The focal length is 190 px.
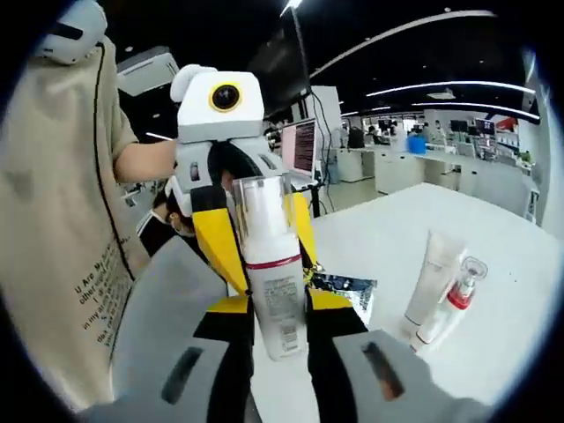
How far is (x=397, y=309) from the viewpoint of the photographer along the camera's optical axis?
0.256 meters

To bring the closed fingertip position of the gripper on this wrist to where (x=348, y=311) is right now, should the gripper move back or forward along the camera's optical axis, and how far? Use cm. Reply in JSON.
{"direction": "back", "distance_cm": 5.0}

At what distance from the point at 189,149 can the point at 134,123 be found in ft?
17.079

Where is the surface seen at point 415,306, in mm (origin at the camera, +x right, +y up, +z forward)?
(199, -141, 191)

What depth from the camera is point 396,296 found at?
285mm

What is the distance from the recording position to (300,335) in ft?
0.303

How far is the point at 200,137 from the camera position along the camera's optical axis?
139 mm

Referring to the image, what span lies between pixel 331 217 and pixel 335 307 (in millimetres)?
623

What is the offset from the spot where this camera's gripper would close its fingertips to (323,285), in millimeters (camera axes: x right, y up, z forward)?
(81, -104, 238)

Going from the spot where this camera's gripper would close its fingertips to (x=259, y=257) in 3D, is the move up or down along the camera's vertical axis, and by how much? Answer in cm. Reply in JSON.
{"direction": "up", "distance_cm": 3.3}

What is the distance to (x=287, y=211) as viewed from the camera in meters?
0.091

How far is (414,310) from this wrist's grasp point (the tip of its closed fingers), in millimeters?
221

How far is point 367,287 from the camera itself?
1.069ft

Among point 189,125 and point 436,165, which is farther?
point 436,165

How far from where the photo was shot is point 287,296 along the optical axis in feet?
0.290

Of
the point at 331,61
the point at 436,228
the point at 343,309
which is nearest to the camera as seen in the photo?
the point at 343,309

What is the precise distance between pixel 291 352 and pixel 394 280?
13.42 inches

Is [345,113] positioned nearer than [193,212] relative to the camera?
No

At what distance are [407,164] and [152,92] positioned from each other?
177.48 inches

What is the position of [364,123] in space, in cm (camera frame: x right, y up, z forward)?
(252.6, 261.5, 474.8)

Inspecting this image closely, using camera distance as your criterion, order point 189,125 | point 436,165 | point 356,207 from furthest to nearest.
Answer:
1. point 436,165
2. point 356,207
3. point 189,125

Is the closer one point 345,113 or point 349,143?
point 349,143

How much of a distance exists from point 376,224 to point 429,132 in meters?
5.048

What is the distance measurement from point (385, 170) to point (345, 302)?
3094mm

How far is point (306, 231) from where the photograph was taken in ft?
0.365

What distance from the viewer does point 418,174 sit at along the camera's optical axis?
2.101 meters

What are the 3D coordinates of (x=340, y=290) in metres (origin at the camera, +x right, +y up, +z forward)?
(0.123, -0.164, 0.342)
